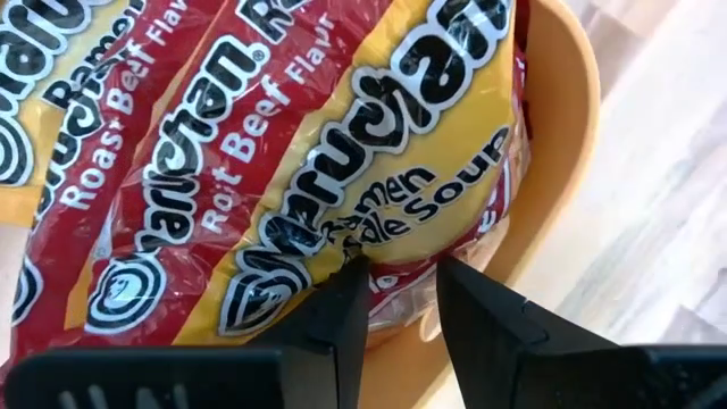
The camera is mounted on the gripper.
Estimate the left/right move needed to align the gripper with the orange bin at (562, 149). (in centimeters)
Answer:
Right: 4.4 cm
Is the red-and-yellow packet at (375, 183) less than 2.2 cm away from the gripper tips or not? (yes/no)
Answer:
No
